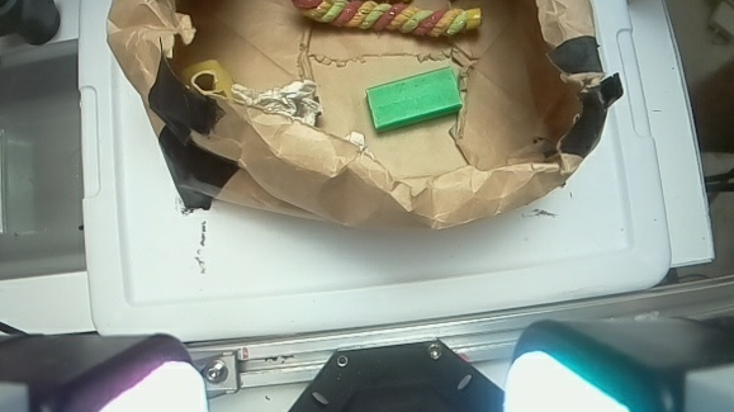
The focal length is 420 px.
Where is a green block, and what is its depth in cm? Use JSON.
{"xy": [412, 98], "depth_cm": 28.5}
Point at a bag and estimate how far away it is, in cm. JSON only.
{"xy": [374, 188], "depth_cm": 17.7}
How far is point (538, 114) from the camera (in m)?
0.289
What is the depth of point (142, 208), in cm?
29.8
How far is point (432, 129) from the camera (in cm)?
29.8
